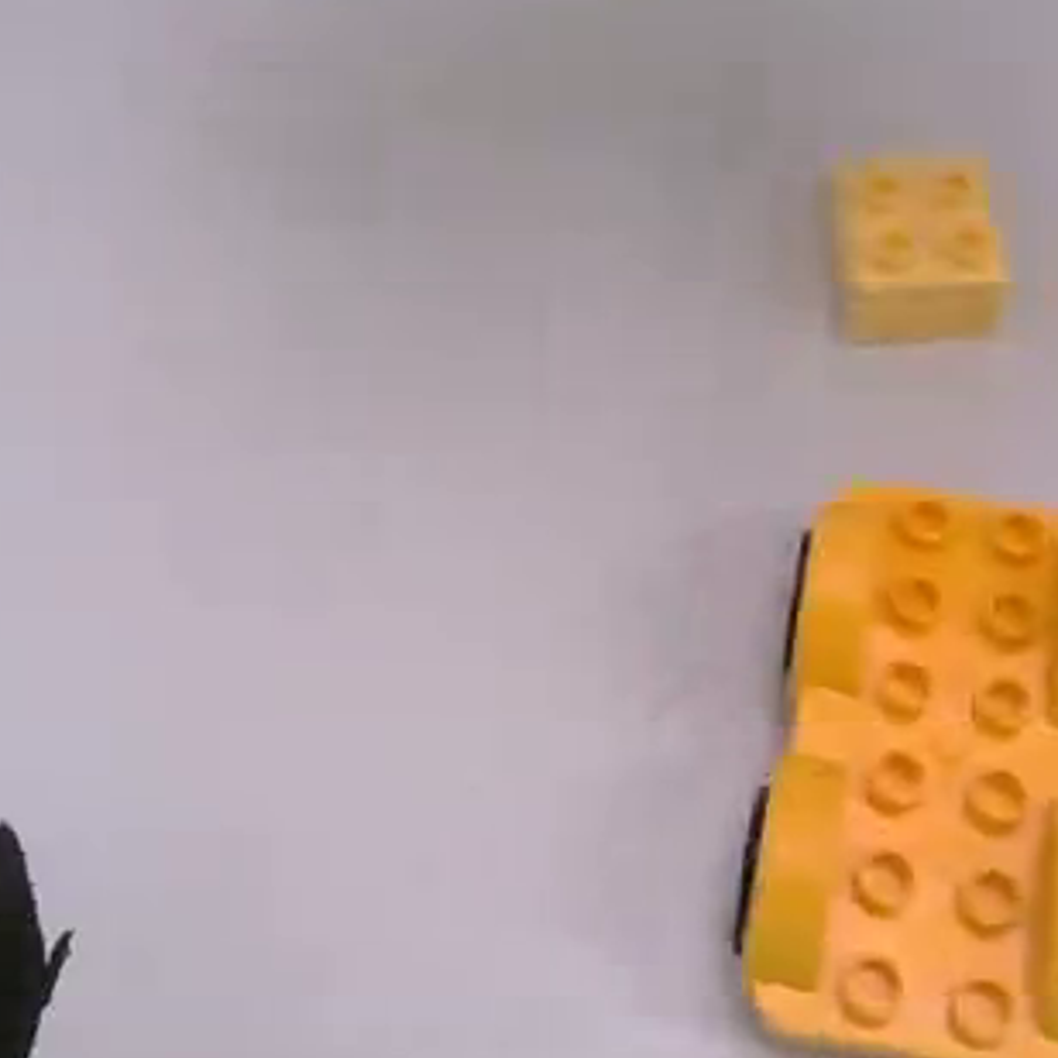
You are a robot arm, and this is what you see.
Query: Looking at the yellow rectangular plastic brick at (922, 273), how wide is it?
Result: Approximately 3.5 centimetres
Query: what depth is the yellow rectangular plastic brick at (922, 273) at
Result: Approximately 28.1 centimetres
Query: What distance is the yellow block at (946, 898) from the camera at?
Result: Approximately 20.5 centimetres
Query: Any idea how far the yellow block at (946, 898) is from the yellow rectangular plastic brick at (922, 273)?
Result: Approximately 12.9 centimetres
